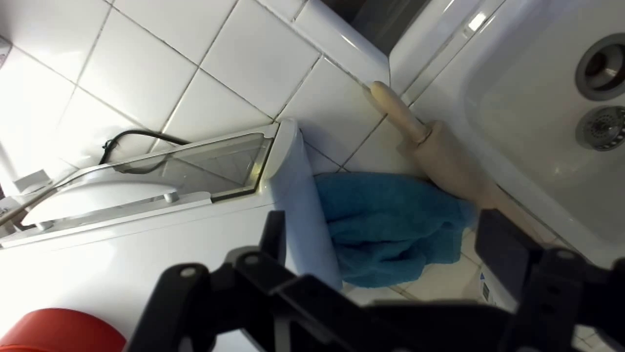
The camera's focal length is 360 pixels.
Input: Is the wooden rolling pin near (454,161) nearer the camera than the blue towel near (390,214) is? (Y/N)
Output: Y
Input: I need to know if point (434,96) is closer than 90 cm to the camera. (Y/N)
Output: Y
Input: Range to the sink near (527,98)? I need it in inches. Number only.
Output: 18.2
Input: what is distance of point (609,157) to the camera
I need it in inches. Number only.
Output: 19.4
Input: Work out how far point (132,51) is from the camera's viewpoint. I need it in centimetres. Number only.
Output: 43.6
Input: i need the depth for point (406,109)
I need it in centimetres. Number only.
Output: 42.7
